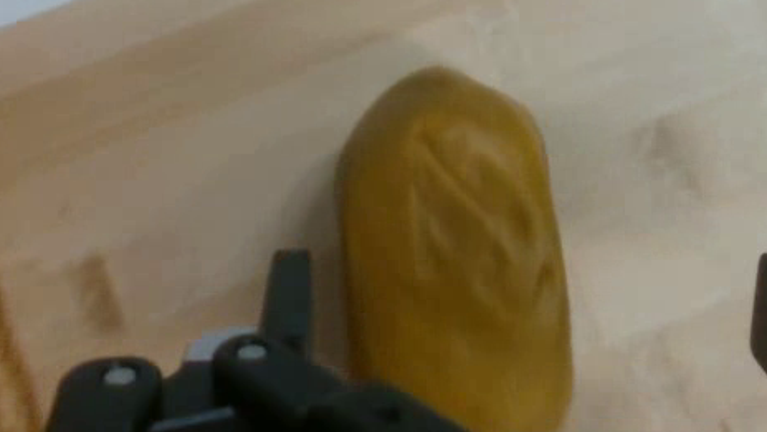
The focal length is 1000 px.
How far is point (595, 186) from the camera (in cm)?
26.8
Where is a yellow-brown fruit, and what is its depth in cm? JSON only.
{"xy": [457, 303], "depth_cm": 20.4}
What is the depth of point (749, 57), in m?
0.276
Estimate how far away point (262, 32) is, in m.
0.285
